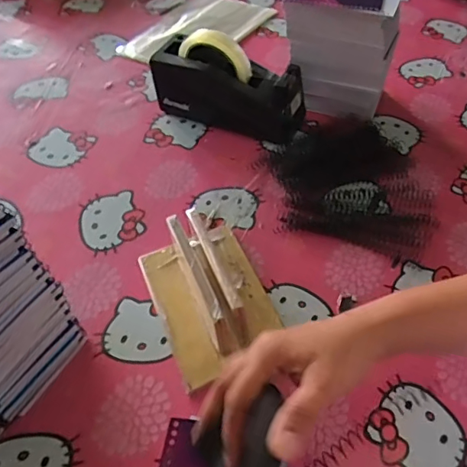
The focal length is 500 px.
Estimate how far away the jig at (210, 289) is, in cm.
49.5
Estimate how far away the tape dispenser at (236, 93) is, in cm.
68.2
